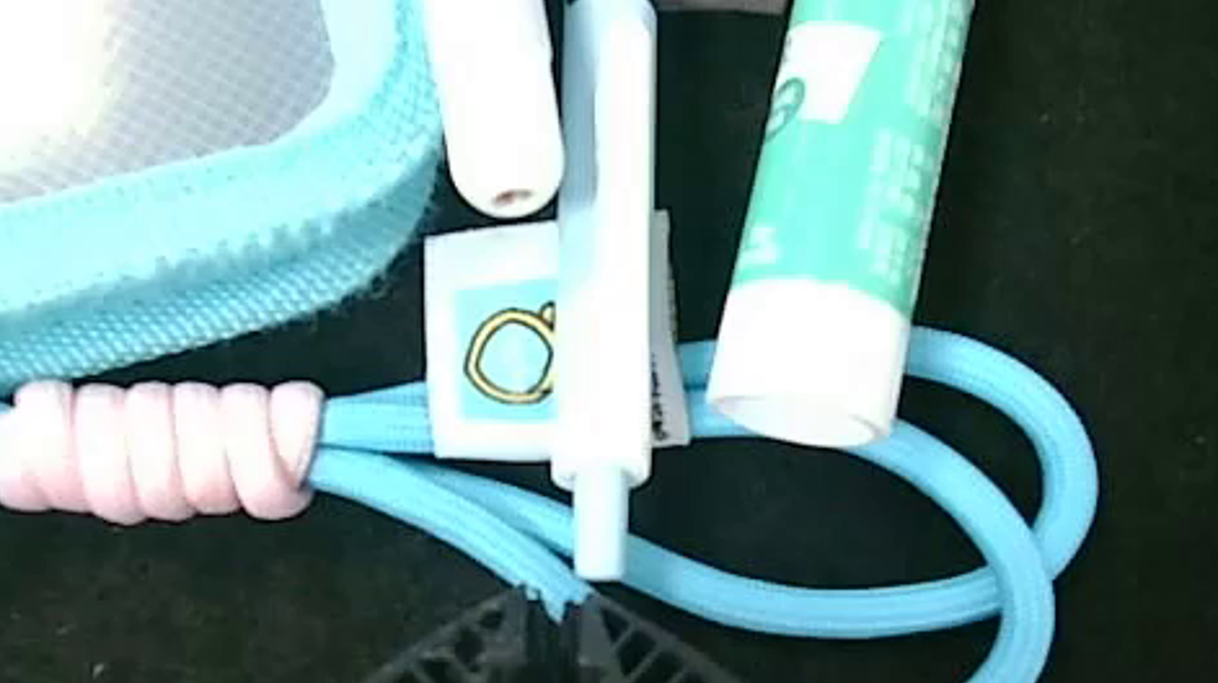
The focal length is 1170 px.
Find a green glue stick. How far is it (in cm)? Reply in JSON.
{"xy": [862, 143], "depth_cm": 12.5}
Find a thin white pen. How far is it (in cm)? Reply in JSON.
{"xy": [606, 241], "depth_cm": 12.7}
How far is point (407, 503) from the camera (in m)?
0.134
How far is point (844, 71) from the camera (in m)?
0.127
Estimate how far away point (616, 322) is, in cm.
12.7
